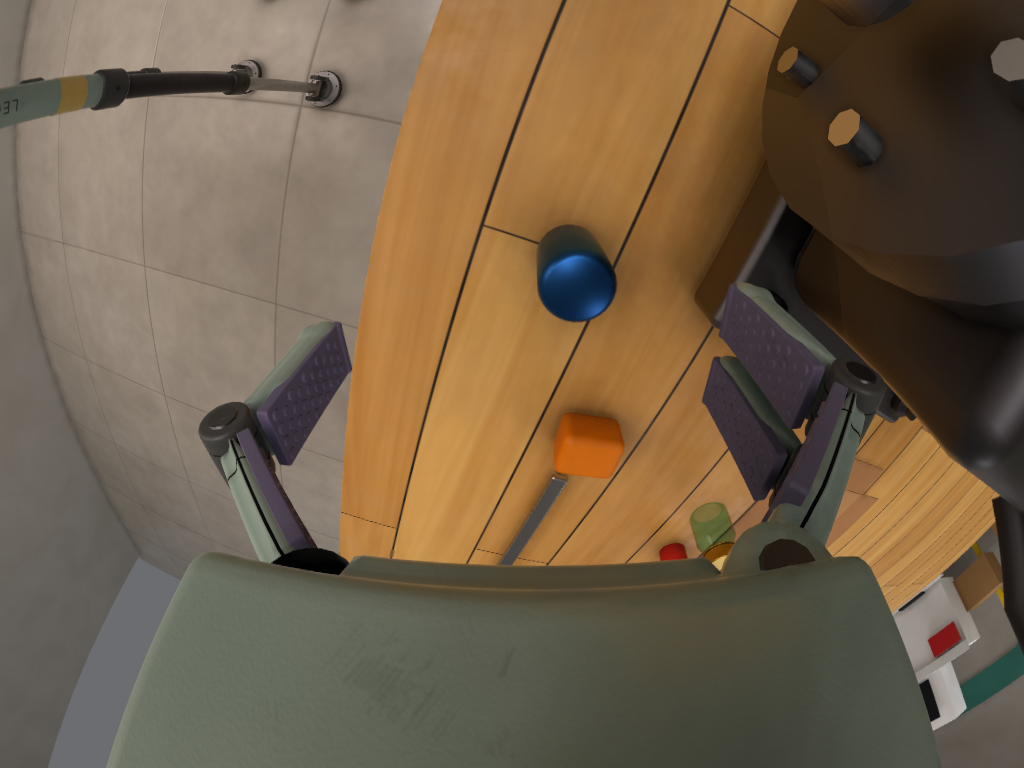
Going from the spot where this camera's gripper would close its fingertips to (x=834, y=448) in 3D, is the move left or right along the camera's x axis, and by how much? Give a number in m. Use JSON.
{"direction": "right", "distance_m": 0.047}

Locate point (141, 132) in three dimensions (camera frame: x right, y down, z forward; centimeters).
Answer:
(-116.3, -78.9, 79.0)

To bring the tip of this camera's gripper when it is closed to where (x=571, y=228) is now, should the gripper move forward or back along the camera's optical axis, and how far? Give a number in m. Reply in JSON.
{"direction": "forward", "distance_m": 0.139}

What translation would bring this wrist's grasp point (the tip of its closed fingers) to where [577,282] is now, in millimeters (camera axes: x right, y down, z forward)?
(32, -45, 107)

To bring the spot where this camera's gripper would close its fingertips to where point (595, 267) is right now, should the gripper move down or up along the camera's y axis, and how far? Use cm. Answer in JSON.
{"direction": "up", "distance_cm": 5.3}

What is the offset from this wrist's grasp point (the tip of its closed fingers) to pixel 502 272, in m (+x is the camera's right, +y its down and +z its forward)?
(-0.013, -0.069, 0.173)

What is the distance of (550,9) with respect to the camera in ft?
0.63

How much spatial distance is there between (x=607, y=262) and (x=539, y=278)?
4.1cm

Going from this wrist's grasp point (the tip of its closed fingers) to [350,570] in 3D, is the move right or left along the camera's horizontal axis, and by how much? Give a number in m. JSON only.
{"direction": "left", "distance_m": 0.025}

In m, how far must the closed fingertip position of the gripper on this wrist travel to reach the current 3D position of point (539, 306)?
0.19

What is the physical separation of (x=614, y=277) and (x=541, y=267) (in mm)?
43

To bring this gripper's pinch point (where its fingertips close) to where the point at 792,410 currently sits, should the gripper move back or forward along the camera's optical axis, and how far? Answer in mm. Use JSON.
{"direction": "back", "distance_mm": 46}

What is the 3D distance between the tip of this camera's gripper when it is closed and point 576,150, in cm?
18.9

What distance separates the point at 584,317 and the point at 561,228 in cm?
7.0

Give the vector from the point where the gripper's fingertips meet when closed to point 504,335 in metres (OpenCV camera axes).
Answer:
(-0.012, -0.025, 0.203)

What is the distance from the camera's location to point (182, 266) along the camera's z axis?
1065 millimetres

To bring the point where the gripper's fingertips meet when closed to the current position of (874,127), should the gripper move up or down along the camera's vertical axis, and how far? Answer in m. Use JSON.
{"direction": "up", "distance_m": 0.074}

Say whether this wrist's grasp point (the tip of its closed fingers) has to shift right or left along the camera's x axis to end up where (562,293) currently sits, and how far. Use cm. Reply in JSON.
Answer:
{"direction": "right", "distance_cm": 2.3}

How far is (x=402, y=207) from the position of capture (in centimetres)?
27.6

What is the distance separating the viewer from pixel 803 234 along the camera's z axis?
221 millimetres
